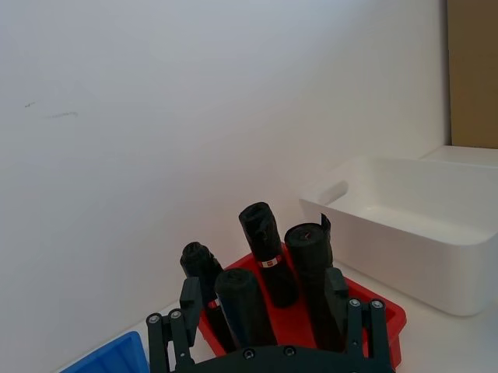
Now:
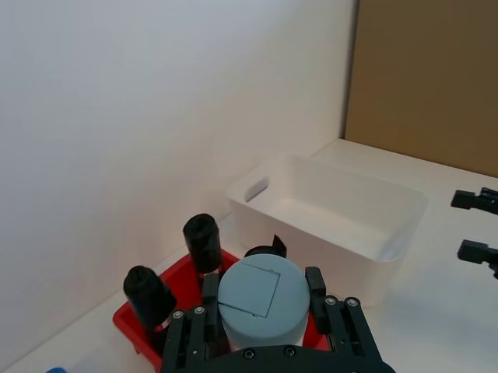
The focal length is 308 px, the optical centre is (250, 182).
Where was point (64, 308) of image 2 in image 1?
[152, 294]
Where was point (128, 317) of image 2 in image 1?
hidden
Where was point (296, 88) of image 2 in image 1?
[376, 92]
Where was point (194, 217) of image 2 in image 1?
[251, 206]
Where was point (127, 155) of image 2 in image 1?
[201, 159]
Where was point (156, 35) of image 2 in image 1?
[220, 55]
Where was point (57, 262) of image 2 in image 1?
[145, 250]
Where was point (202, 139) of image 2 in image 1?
[273, 145]
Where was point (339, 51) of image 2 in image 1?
[428, 49]
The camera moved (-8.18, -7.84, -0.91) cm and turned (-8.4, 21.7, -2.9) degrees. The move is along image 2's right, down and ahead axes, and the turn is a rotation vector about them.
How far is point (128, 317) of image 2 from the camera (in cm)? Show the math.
Match in image 1: hidden, so can't triangulate
Depth by eye ~ 40.1 cm
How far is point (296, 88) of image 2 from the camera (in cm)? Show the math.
Match in image 1: (376, 92)
Lens distortion: small
With the camera's turn undone = (376, 92) rotated by (8.4, -21.7, 2.9) degrees = (261, 53)
Shift in x = 261 - 296 = -35 px
Pixels from centre = 261 - 250 = 11 px
Depth = (focal length * move right - pixels from centre * move ahead) / shift = (308 * (-8.18) - 11 * (-0.91)) / (-35) = (-2519.44 - (-10.01)) / (-35) = -2509.43 / (-35) = 71.7 cm
